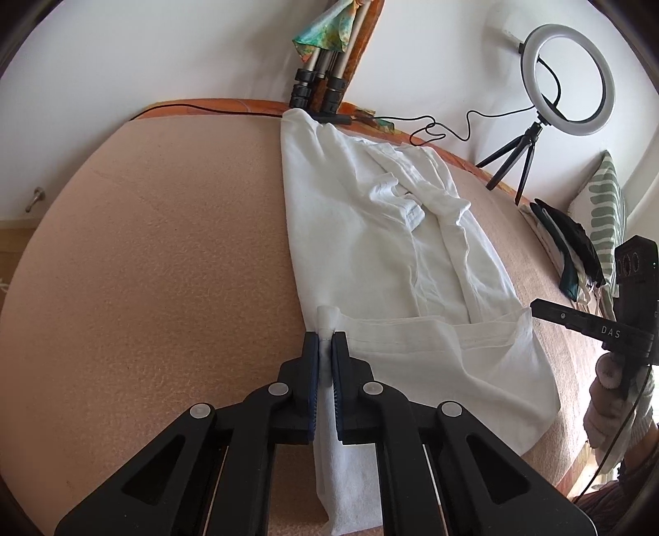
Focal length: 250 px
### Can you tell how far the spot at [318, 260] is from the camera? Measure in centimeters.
17 centimeters.

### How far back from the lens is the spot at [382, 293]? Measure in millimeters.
157 millimeters.

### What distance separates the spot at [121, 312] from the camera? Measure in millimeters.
117 millimeters.

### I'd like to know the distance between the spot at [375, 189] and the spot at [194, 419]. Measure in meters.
0.21 meters.

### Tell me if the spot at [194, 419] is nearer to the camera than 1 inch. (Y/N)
N.

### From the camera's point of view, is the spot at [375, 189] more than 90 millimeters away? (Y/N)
Y.

